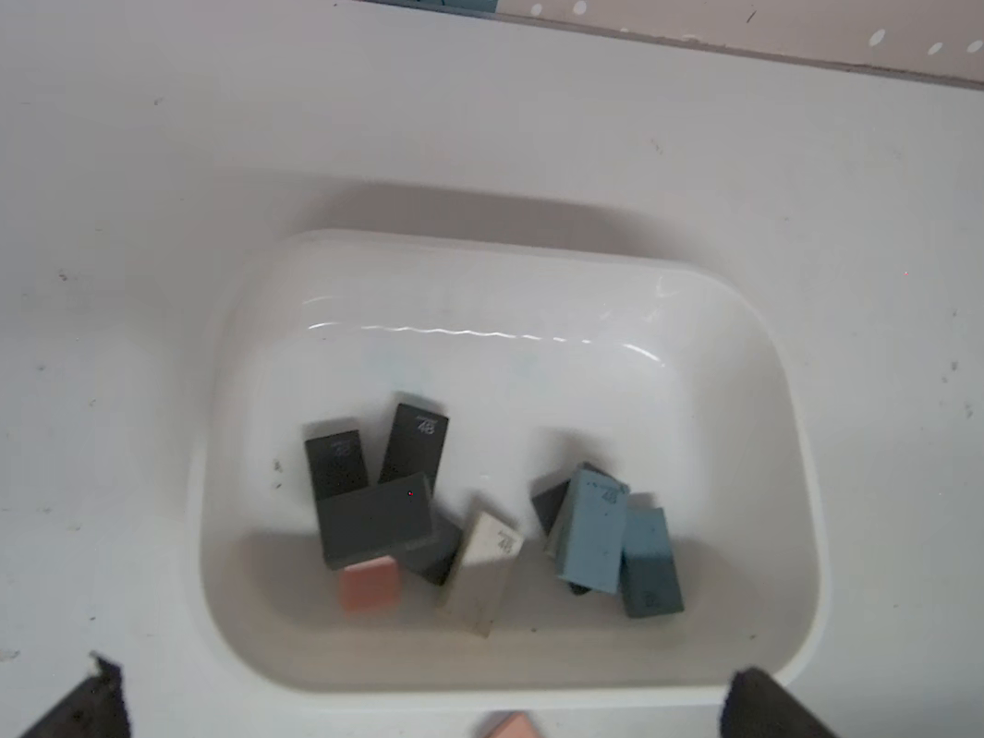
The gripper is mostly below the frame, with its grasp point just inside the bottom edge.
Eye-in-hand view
Prompt: Robot, is the storage box at 495,285 under 90 millimetres from your finger tips? (yes/no)
Response: no

Prompt: Can you tell how far the dark eraser at 376,527 is from the camera?
Response: about 241 millimetres

Prompt: How much left-right adjustment before the fingers are lined up with the dark eraser at 376,527?
Response: left: 15 millimetres

